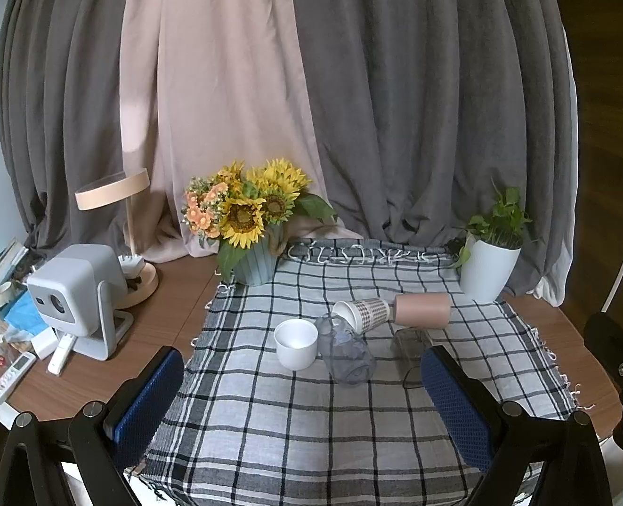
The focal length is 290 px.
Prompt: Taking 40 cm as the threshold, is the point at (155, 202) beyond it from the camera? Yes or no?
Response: Yes.

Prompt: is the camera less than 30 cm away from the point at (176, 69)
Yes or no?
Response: No.

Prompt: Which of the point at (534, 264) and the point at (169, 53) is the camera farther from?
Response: The point at (534, 264).

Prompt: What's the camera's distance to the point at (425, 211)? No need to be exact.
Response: Roughly 67 cm.

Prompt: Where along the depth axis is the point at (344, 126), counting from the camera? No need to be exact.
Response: Roughly 62 cm.

